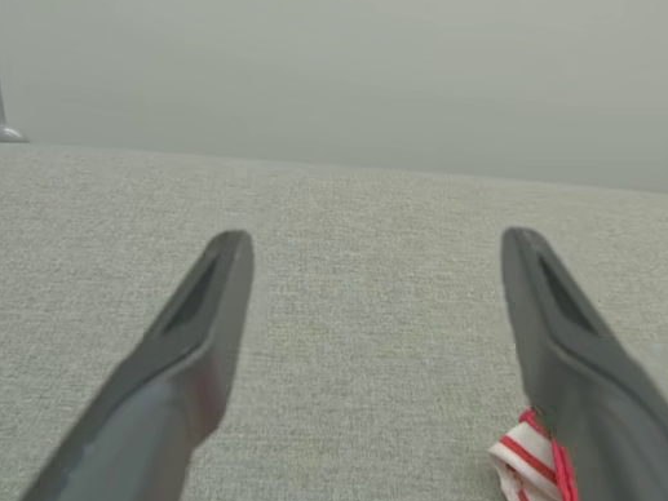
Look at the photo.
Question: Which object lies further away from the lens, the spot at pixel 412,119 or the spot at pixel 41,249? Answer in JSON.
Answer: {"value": "spot at pixel 412,119"}

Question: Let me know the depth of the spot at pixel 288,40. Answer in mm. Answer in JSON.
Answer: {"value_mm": 625}

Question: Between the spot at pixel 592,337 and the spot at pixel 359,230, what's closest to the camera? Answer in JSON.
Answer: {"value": "spot at pixel 592,337"}

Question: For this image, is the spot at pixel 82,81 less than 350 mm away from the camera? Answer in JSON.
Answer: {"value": false}

